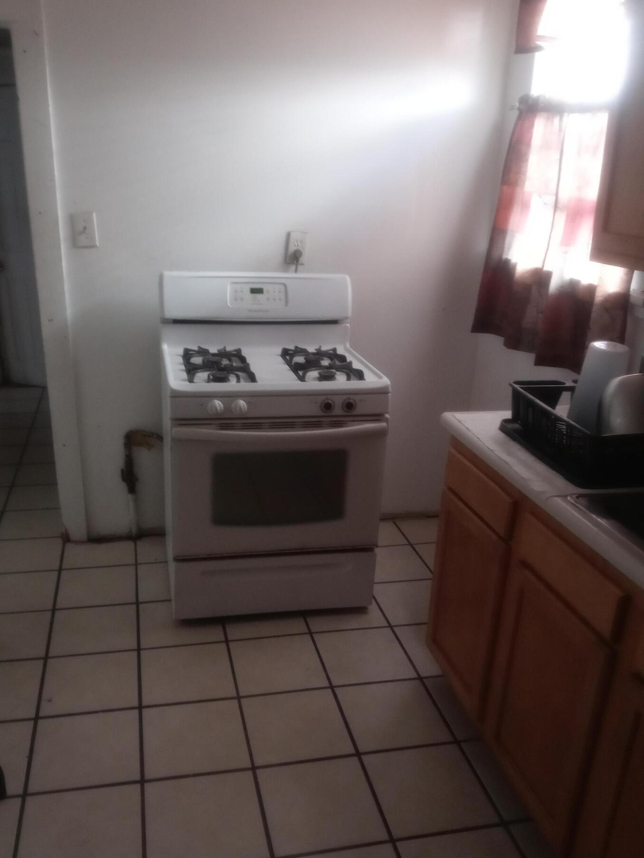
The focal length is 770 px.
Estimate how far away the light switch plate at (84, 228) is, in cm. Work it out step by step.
Edge pixels: (84, 212), (84, 249)
Actual size: about 14.3 cm
Size in pixels = 249 - 212 = 37 px
Distance = focal length * actual size / size in pixels = 770 * 14.3 / 37 = 297.6 cm
